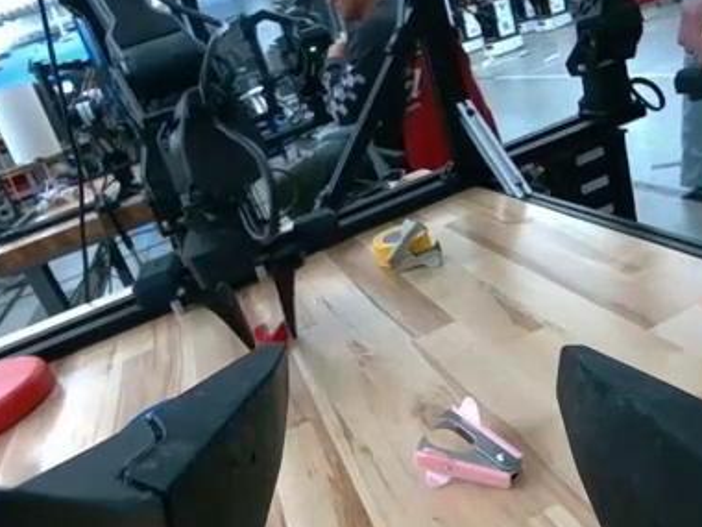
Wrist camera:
**Let me know the depth of the surface at [191, 76]. Measure in centimetres. Number only.**
48.5

**Is the surface at [409, 208] nearer than 100 centimeters to the camera or not? Yes or no?**
yes

**Given the surface at [516, 389] and the surface at [507, 26], return the one farther from the camera.**
surface at [507, 26]

